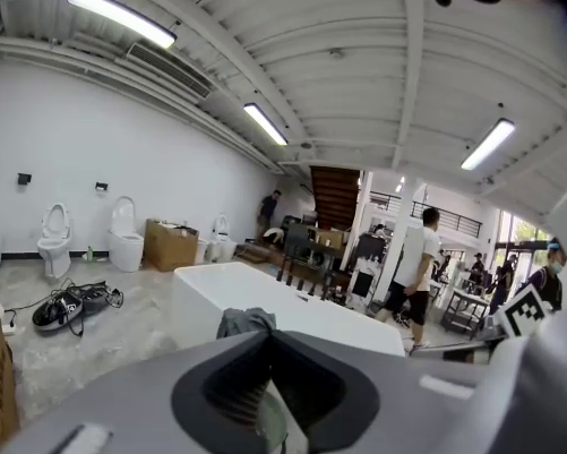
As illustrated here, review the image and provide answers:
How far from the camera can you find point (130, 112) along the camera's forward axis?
67.16 inches

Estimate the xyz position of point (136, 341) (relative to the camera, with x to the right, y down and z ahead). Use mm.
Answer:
(-1019, 780, 765)

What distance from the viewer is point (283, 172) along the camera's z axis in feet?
15.946

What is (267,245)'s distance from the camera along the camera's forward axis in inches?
185.00

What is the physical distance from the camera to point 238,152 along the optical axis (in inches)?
151.46

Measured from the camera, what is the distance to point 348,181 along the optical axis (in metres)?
4.175

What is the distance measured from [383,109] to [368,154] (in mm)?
1396

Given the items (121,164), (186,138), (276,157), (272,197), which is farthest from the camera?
(272,197)

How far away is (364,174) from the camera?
3822 millimetres

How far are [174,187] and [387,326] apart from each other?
341.2 cm

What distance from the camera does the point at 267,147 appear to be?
3967mm

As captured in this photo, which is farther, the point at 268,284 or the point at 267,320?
the point at 268,284

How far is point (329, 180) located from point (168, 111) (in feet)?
12.444

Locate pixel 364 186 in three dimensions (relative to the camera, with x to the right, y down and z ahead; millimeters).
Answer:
(1876, -960, 3807)

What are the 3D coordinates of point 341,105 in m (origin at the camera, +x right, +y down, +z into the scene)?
(0.827, -1.699, 2.143)

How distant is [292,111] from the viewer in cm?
247.1

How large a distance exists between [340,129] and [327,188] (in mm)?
1997

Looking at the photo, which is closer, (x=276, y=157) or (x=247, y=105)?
(x=247, y=105)

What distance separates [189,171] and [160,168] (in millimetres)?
577

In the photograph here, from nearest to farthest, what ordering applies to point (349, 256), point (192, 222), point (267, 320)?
point (267, 320) < point (192, 222) < point (349, 256)

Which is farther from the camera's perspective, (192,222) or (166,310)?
(192,222)

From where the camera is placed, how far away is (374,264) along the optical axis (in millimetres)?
2740

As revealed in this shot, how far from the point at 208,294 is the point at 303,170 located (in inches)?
173.43
